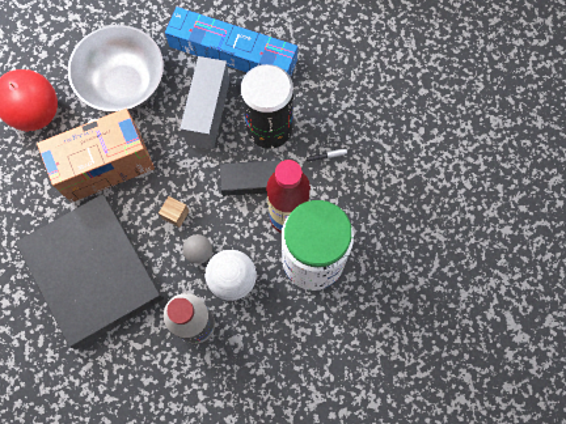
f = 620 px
Q: I'd like the distance from the camera to point (274, 259). Reply in plain English.
A: The camera is 84.7 centimetres from point (274, 259).
Q: Say the depth of the can near (267, 105). Reply in plain English.
A: Approximately 78.3 centimetres.
Q: Along the viewing direction, how far away is point (219, 8)? Reply in plain English.
A: Roughly 96.7 centimetres from the viewpoint.
Q: So how far away from us is the ball near (231, 275) in this picture? Reply in plain English.
A: 77.4 centimetres from the camera.
Q: The can near (267, 105) from the cube near (173, 211), distance? Reply in plain English.
A: Approximately 19.4 centimetres.
Q: How long would a straight line from point (97, 270) to point (219, 8) be? Reply in plain English.
A: About 44.0 centimetres.
Q: Compute the depth of the cube near (173, 211) in camera coordinates. Reply in plain English.
A: Around 84.1 centimetres.
Q: Tell me how far it is between the box near (96, 156) and the ball near (231, 275). Reply in plain English.
A: Around 23.8 centimetres.
